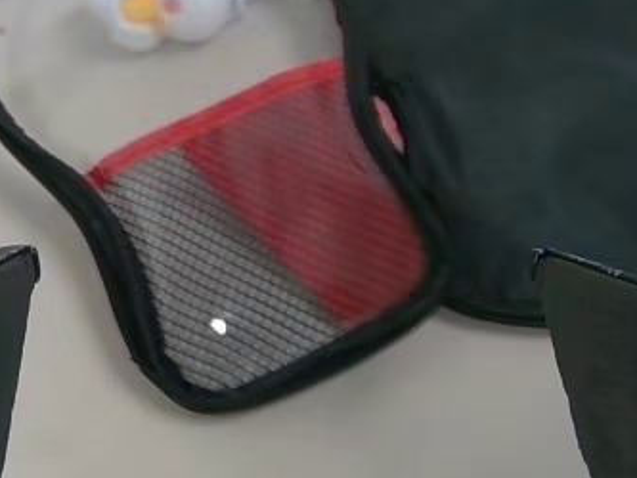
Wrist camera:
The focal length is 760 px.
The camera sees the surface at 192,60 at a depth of 0.313 metres.
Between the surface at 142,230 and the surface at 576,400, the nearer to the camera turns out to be the surface at 576,400.
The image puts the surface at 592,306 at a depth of 0.095 metres.
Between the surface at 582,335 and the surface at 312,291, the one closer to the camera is the surface at 582,335.
